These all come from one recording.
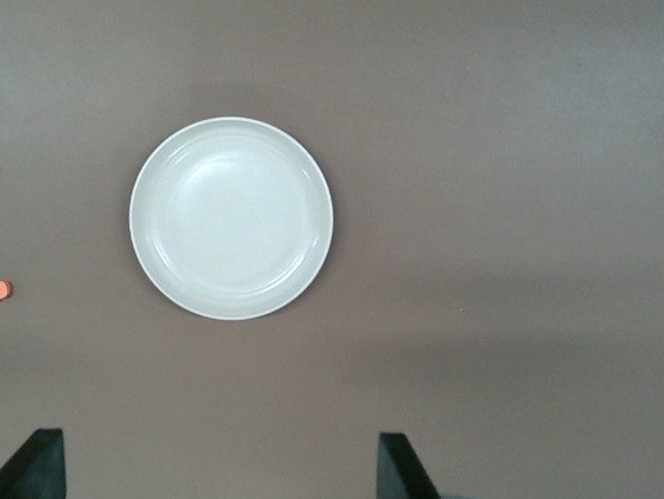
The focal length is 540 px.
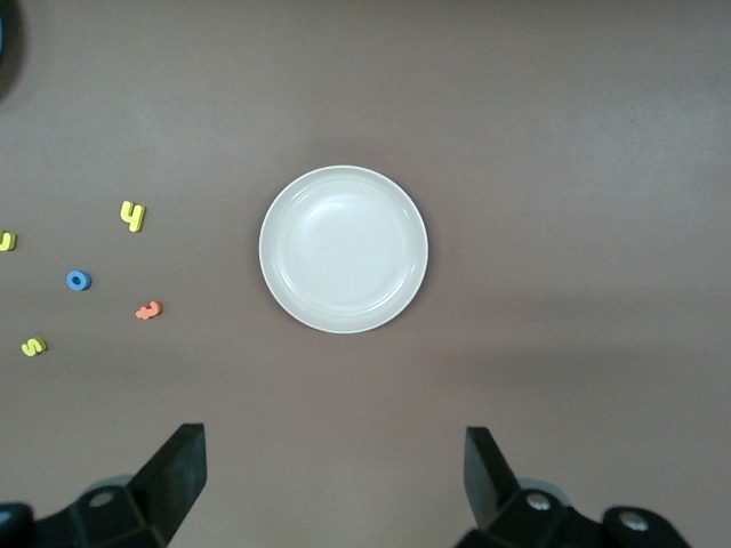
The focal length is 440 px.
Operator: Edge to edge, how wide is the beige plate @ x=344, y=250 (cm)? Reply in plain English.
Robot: 20.0cm, roughly.
